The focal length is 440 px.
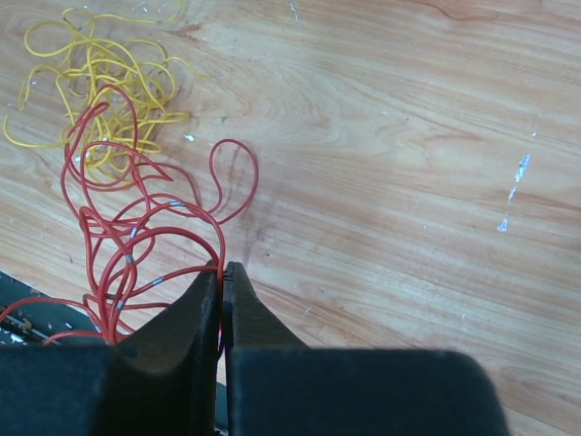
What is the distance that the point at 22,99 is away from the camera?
0.30 m

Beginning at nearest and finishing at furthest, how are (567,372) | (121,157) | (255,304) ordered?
(255,304) → (567,372) → (121,157)

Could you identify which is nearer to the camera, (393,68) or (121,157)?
(393,68)

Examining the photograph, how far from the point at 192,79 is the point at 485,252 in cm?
20.2

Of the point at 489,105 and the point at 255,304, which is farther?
the point at 489,105

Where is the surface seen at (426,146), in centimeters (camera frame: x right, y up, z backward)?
(7.5, 4.0, -25.2)

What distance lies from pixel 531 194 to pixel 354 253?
0.10m

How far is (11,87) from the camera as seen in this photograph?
30.3cm

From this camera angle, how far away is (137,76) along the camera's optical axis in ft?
0.93

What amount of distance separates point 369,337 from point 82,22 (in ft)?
0.94

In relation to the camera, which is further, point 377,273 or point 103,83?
point 103,83

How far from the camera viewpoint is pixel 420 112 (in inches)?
9.97

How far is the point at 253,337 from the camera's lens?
0.08m

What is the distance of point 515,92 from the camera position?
0.804 ft

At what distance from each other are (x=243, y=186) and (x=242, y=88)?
2.42 inches

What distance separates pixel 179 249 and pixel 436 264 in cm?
15.3

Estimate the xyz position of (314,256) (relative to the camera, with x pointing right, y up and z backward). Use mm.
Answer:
(14, -22, -261)

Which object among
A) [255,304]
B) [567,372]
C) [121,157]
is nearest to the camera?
[255,304]

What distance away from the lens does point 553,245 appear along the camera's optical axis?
0.786 feet

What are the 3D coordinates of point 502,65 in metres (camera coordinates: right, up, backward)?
(0.113, 0.082, -0.247)

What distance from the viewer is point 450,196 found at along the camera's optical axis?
0.25m

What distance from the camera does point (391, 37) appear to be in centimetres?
25.7

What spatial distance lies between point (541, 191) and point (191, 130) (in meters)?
0.20
